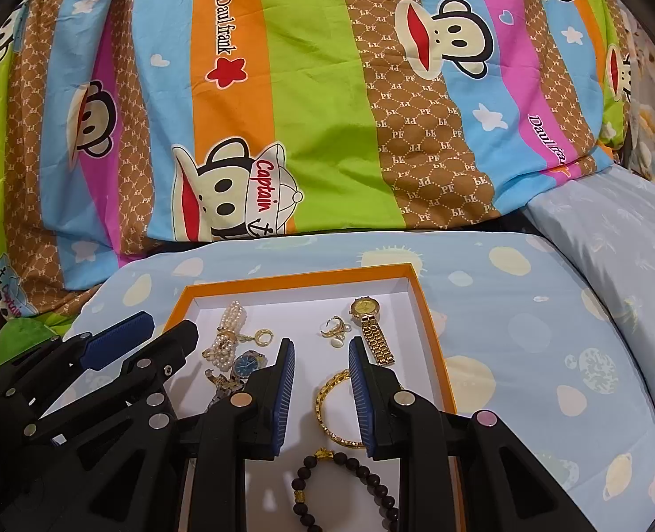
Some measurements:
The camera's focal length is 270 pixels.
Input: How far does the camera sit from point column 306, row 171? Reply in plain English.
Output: Roughly 0.385 m.
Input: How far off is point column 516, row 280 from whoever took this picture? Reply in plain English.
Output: 0.229 m or so.
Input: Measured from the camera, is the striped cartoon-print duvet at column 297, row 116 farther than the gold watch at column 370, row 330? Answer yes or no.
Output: Yes
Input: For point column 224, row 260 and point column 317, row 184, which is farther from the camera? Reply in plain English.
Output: Point column 317, row 184, by depth.
